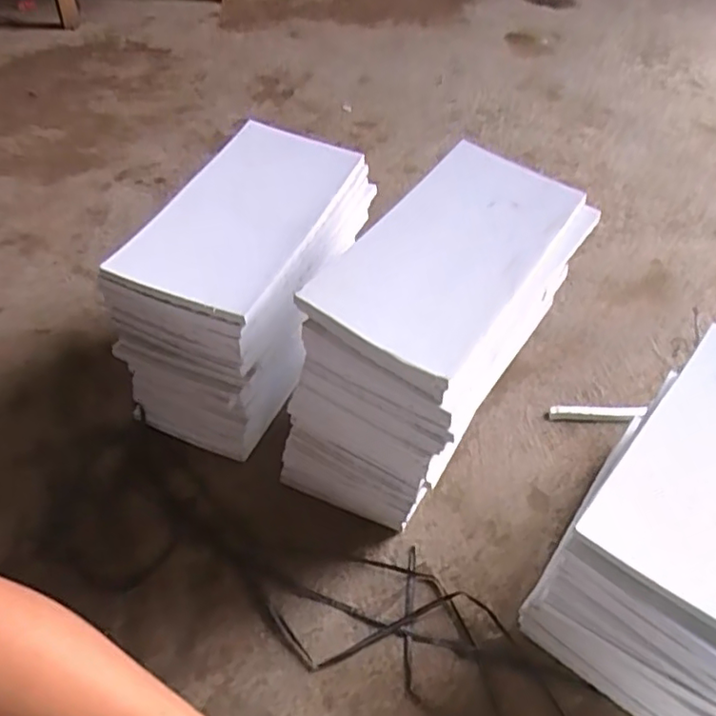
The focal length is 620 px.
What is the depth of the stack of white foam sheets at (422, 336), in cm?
57.8
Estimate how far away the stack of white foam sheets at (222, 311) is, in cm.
64.9
